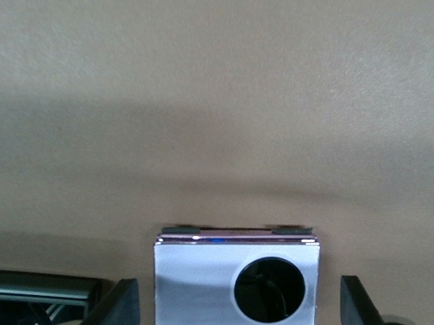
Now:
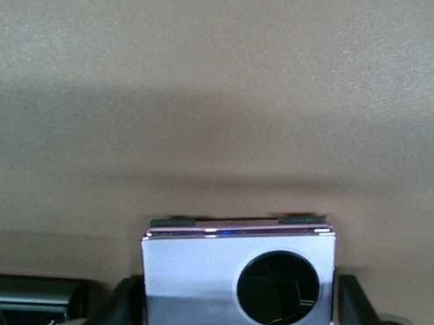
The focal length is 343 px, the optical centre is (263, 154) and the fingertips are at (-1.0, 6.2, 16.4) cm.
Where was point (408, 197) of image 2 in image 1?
[383, 215]
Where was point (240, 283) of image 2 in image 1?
[237, 284]
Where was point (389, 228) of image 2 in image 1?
[366, 241]
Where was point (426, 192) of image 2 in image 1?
[398, 211]
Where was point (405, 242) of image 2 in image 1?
[379, 253]
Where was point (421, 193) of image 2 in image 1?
[393, 211]
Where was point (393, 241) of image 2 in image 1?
[370, 252]
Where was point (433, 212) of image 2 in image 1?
[404, 228]
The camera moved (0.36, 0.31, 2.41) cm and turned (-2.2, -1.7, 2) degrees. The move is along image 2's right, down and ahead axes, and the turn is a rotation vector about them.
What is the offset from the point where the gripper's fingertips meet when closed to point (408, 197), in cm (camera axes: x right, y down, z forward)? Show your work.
Same point in image 1: (383, 215)
Lens distortion: small, but the point shifts too little to triangulate reliably
Estimated depth: about 14.6 cm
Right of the camera = (x - centre x) * depth / focal length = (408 - 263) * 14.6 / 343 = 6.2 cm
Down from the camera = (y - centre y) * depth / focal length = (197 - 154) * 14.6 / 343 = 1.8 cm
Offset = (right, down, depth) - fingertips = (6.2, 1.8, 14.6) - (-1.0, 6.2, 16.4) = (7.2, -4.4, -1.8) cm
If I closed now, would that point be between the fingertips? no
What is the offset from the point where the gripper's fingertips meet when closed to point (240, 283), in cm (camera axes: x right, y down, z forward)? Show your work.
Same point in image 1: (237, 284)
Lens distortion: small
Corrected for the turn = (237, 284) rotated by (2.2, 1.7, -2) degrees = (252, 270)
Disparity in y = 270 - 283 = -13 px
Pixels from centre = 270 - 154 = 116 px
Depth = (focal length * move down - pixels from centre * move ahead) / disparity = (343 * 0.31 - 116 * 2.41) / (-13) = (106.33 - 279.56) / (-13) = -173.23 / (-13) = 13.3 cm
Right of the camera = (x - centre x) * depth / focal length = (240 - 263) * 13.3 / 343 = -0.9 cm
Down from the camera = (y - centre y) * depth / focal length = (283 - 154) * 13.3 / 343 = 5.0 cm
Offset = (right, down, depth) - fingertips = (-0.9, 5.0, 13.3) - (-1.0, 6.2, 16.4) = (0.1, -1.2, -3.1) cm
If I closed now, would that point be between the fingertips? maybe
